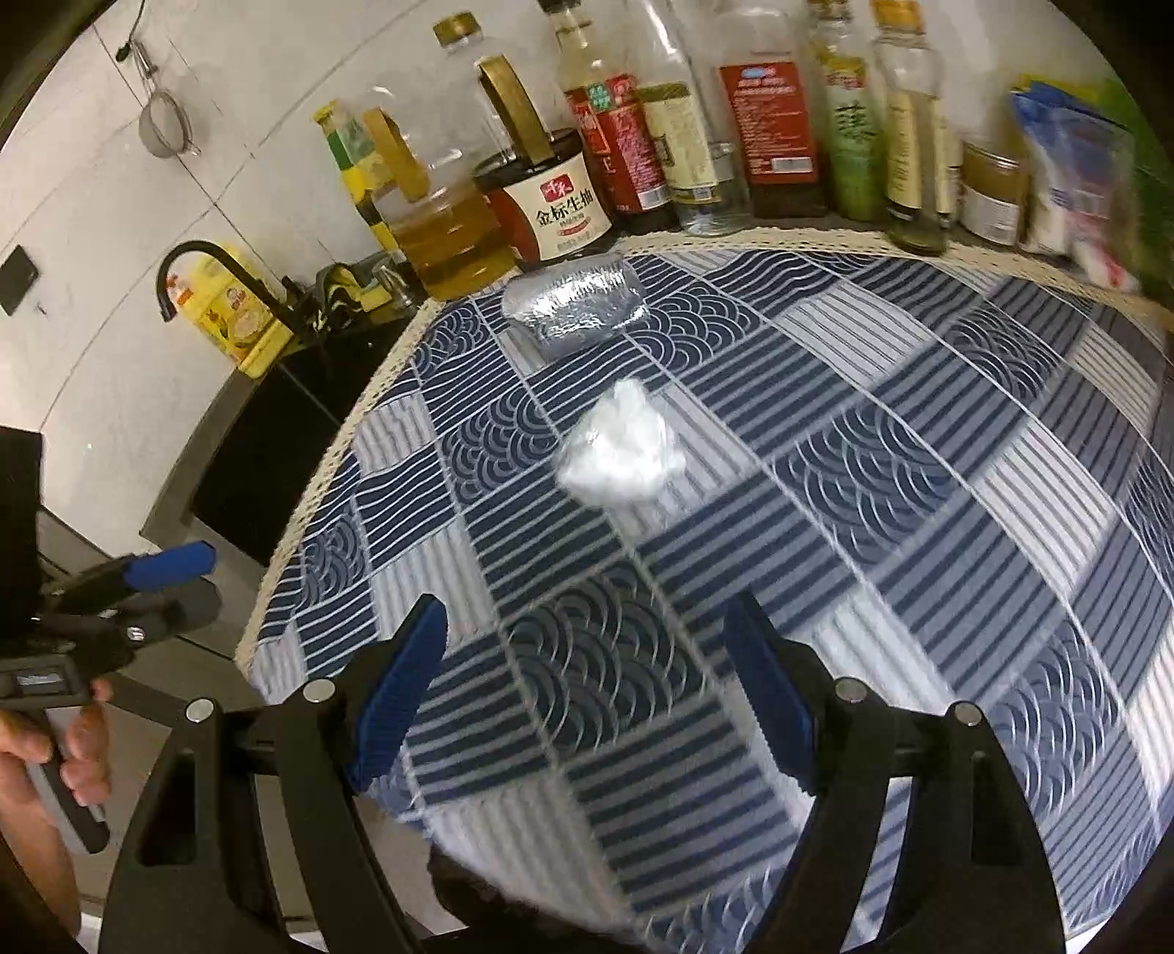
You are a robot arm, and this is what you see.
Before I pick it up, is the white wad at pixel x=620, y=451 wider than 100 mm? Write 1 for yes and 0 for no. 0
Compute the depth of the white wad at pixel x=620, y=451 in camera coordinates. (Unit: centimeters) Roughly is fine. 19 cm
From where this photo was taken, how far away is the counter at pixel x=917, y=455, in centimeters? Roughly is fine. 17 cm
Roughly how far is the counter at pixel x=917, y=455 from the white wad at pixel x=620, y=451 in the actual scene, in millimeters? 143 mm
